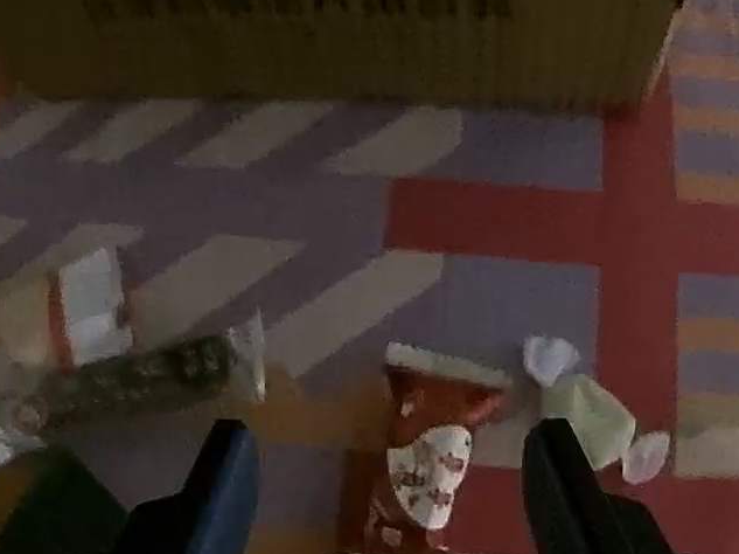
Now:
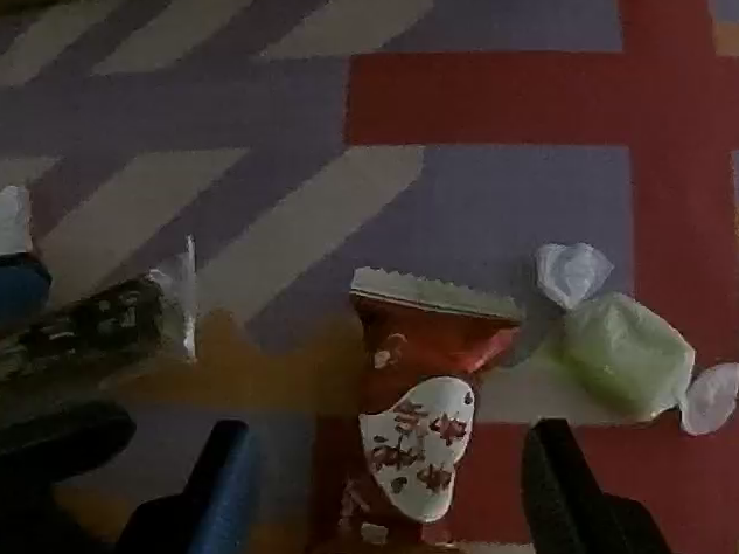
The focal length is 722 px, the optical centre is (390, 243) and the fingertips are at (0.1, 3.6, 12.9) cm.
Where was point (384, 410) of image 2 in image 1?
[405, 445]
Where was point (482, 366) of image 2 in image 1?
[478, 420]
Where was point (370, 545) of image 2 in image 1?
[387, 546]
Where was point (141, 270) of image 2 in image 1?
[219, 329]
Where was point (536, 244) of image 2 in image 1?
[524, 335]
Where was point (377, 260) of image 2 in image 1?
[405, 337]
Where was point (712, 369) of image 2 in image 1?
[648, 436]
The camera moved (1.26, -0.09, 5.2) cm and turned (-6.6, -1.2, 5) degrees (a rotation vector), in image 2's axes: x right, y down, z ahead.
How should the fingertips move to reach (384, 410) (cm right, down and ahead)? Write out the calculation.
In image 1: (405, 445)
Lens distortion: too large to triangulate
Depth by eye ≈ 13.2 cm
Right of the camera = (x − centre x) × depth / focal length = (384 − 390) × 13.2 / 722 = -0.1 cm
Down from the camera = (y − centre y) × depth / focal length = (410 − 243) × 13.2 / 722 = 3.1 cm
From the fingertips = (right, down, depth) − fingertips = (-0.1, 3.1, 13.2) − (0.1, 3.6, 12.9) = (-0.2, -0.5, 0.3) cm
Would closing now pinch that exact spot? yes
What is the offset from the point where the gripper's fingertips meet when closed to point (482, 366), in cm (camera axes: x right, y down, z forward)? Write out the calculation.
In image 1: (478, 420)
Lens distortion: too large to triangulate
Depth by eye ≈ 13.9 cm
Right of the camera = (x − centre x) × depth / focal length = (482 − 390) × 13.9 / 722 = 1.8 cm
Down from the camera = (y − centre y) × depth / focal length = (366 − 243) × 13.9 / 722 = 2.4 cm
From the fingertips = (right, down, depth) − fingertips = (1.8, 2.4, 13.9) − (0.1, 3.6, 12.9) = (1.7, -1.2, 1.0) cm
Would closing now pinch that exact spot? maybe
